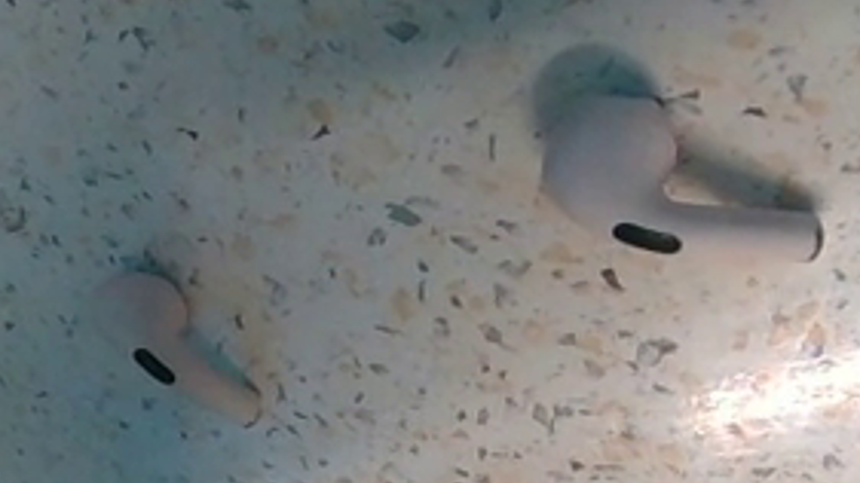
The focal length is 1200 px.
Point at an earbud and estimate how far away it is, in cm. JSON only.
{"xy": [142, 313], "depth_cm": 18.8}
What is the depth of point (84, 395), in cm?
22.0
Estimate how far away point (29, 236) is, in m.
0.204
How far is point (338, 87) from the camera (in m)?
0.161
